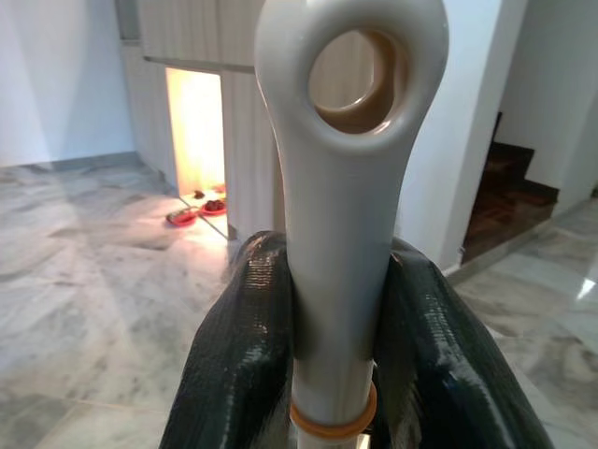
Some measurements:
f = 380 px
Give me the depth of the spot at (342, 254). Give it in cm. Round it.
7
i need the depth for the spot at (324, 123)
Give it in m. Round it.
0.06
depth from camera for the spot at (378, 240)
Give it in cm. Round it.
7
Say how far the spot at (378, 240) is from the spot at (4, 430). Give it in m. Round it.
1.14
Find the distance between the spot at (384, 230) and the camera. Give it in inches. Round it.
3
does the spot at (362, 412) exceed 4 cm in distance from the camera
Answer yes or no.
Yes.
